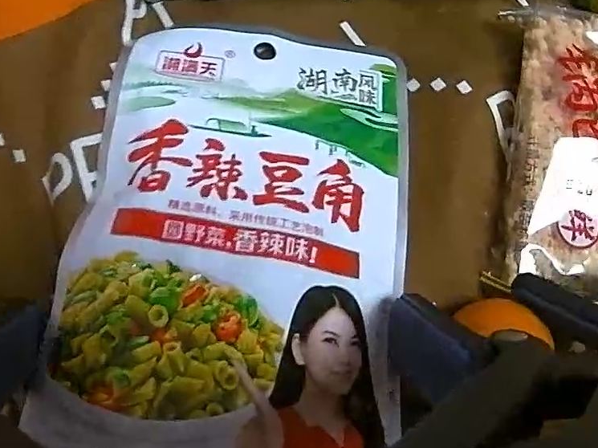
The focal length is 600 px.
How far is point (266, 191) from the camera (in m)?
0.165
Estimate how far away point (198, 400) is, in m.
0.135
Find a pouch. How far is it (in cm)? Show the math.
Position in the image: (236, 232)
Edge pixels: (63, 252), (403, 266)
Span in pixels = √((403 - 63)² + (266 - 252)²) = 340 px
Real span ≈ 9.5 cm
Depth = focal length × real span / span in pixels = 600 × 9.5 / 340 = 16.8 cm
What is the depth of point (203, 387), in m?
0.137
